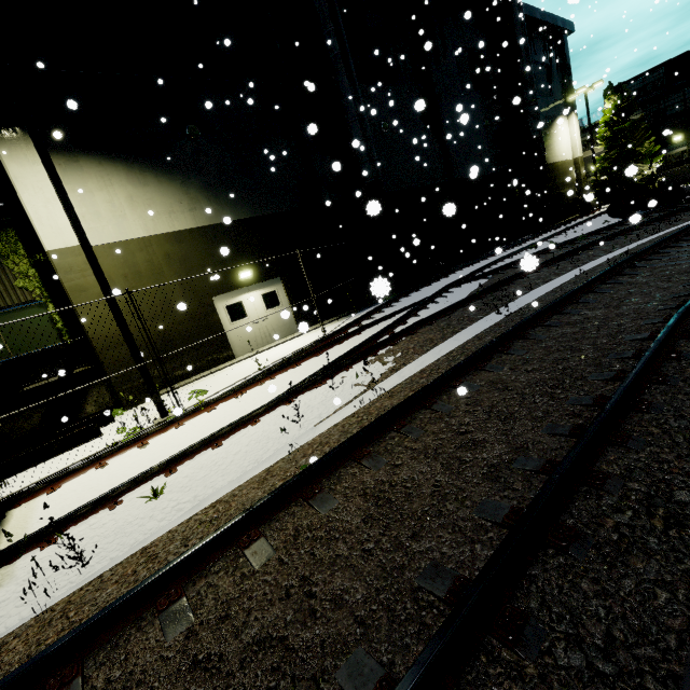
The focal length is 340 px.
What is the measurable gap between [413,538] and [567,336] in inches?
178

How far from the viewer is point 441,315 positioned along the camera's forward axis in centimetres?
928

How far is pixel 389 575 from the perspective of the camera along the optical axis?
2.47 meters

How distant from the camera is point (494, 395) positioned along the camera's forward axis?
4488 mm

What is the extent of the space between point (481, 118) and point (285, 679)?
1139 inches

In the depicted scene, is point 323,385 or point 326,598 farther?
point 323,385

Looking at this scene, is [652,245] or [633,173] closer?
[633,173]

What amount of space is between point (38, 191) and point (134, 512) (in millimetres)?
10098

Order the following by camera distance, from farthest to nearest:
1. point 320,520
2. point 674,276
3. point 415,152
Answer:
point 415,152 > point 674,276 > point 320,520

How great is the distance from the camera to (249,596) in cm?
265

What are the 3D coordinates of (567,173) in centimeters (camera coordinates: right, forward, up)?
(2031, 3147, 1569)

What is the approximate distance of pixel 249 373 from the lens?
34.8 feet

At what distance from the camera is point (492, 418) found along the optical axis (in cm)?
398

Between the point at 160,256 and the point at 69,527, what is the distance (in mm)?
9598

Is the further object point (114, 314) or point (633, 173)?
point (114, 314)

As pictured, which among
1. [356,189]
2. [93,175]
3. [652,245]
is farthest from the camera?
[356,189]

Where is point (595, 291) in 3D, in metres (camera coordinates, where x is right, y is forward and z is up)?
(5.32, 7.33, 1.13)

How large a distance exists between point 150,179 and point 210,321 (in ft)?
16.8

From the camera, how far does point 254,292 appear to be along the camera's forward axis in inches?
547

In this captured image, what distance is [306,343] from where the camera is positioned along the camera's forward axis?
492 inches

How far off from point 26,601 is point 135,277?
9977 millimetres

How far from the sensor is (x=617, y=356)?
4.44m

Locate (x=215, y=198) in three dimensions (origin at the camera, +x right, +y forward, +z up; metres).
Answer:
(-4.85, 12.88, 5.45)
